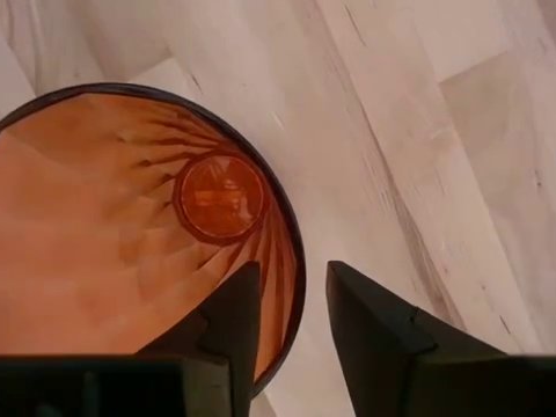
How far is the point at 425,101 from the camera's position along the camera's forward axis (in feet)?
0.761

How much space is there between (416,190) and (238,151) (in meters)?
0.115

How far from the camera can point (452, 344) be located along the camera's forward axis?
0.063 meters

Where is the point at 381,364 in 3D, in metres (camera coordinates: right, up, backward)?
(0.019, -0.029, -0.072)

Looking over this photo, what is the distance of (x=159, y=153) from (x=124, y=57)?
2.47 inches

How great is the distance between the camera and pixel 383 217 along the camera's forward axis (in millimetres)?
244

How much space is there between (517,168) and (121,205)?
0.253 metres

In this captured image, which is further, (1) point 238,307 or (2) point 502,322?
(2) point 502,322

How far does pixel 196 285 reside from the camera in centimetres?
25.5

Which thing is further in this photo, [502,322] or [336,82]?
[502,322]

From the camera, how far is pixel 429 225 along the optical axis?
0.245m

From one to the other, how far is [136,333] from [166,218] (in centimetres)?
8.4

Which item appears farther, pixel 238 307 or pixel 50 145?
pixel 50 145

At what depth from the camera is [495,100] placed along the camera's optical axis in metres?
0.231

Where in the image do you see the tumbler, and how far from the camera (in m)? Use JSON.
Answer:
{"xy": [117, 220], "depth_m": 0.248}

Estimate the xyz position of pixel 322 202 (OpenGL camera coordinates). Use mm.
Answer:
(28, 4, -243)

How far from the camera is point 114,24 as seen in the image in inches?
8.97

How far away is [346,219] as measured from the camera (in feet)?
0.802
